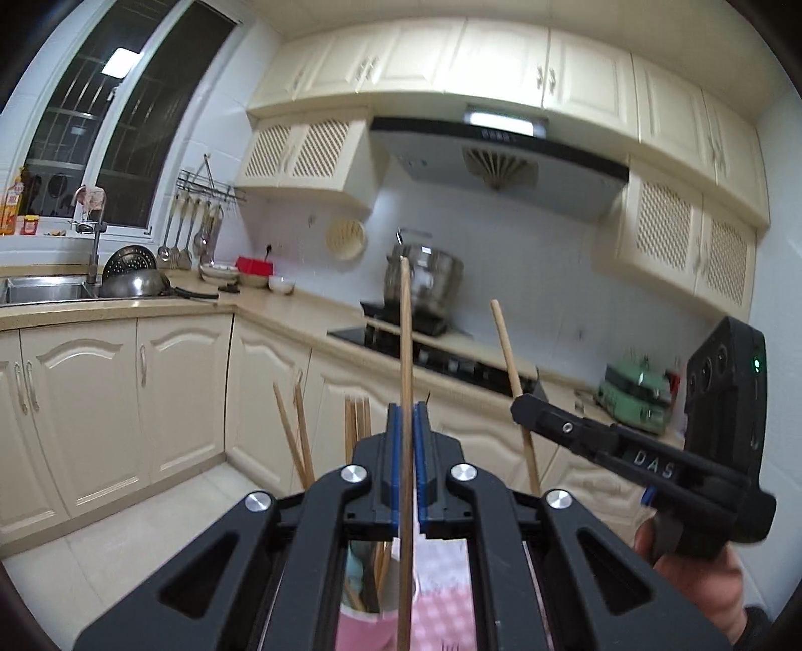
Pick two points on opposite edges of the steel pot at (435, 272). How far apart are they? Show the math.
Physical span ≈ 26.6 cm
Edge pixels: (387, 269), (458, 288)
Span in pixels = √((458 - 387)² + (288 - 269)²) = 73 px
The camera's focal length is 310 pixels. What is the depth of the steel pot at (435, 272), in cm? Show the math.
Depth = focal length × physical span / span in pixels = 310 × 26.6 / 73 = 113.0 cm
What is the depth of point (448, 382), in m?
0.85
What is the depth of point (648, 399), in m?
0.74
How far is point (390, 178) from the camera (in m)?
1.40
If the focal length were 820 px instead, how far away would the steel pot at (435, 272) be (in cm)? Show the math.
Depth = focal length × physical span / span in pixels = 820 × 26.6 / 73 = 298.8 cm
